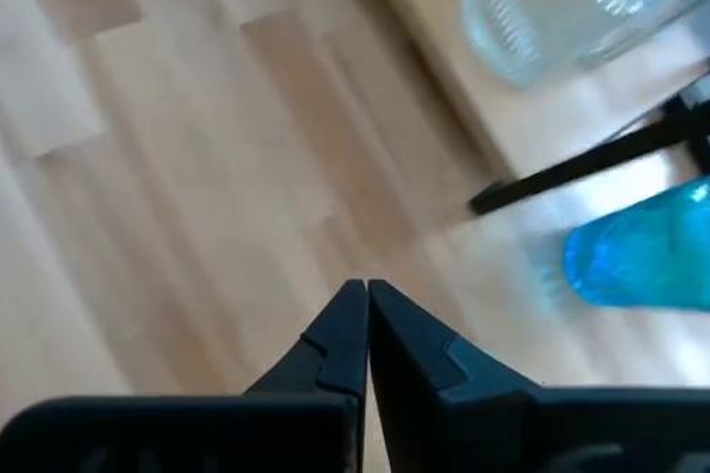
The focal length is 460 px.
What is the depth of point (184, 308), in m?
0.211
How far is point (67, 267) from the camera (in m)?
0.200
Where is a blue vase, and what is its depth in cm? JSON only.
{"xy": [671, 253], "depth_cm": 22.8}
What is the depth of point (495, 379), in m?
0.061
